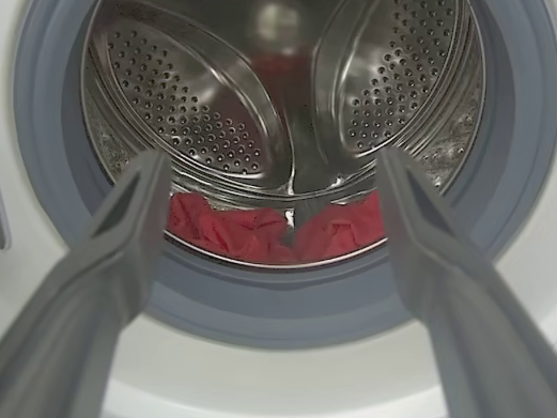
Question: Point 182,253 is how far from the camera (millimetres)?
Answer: 467 millimetres

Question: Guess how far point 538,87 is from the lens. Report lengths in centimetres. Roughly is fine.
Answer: 32 centimetres

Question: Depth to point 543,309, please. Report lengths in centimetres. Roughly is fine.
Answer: 40 centimetres

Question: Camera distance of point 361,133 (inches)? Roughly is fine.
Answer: 30 inches

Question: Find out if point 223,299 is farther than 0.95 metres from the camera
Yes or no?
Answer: No

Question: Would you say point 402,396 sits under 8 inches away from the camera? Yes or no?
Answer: No

